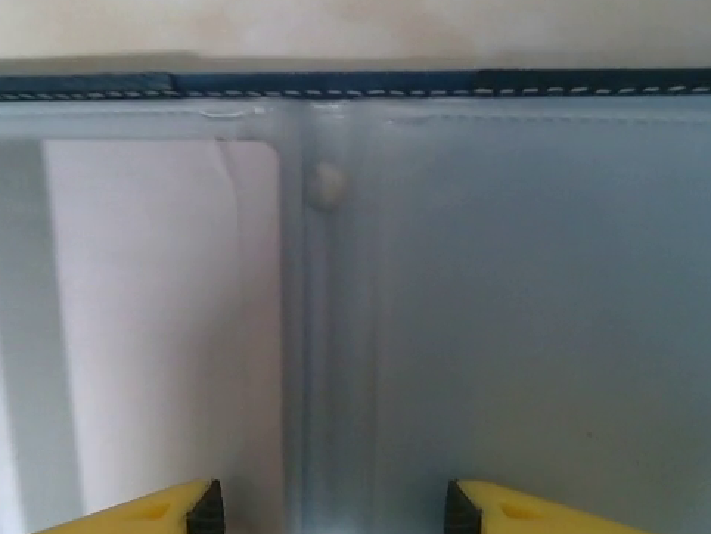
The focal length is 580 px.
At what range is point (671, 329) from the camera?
87mm

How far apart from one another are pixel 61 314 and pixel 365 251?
0.056 m

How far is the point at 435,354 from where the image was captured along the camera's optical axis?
3.63 inches

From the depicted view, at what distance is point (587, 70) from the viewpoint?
82 mm

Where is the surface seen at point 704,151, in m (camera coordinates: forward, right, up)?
(0.082, 0.048, 0.016)

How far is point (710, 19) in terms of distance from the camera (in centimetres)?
7.9

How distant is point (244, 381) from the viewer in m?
0.098

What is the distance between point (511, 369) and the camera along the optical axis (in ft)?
0.299

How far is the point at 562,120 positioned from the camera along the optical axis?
8.3 cm

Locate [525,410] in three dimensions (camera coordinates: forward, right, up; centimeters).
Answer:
(9.2, 2.7, -2.3)

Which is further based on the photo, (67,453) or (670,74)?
(67,453)

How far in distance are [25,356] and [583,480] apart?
0.325ft

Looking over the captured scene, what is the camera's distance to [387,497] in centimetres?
9.8

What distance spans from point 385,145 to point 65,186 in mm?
53

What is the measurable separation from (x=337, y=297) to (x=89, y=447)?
57 mm

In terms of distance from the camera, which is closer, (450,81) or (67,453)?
(450,81)

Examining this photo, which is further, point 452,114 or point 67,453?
point 67,453

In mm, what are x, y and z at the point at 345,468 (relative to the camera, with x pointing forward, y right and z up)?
(98, -2, -34)

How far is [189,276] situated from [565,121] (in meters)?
0.063

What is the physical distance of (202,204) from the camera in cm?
9.3
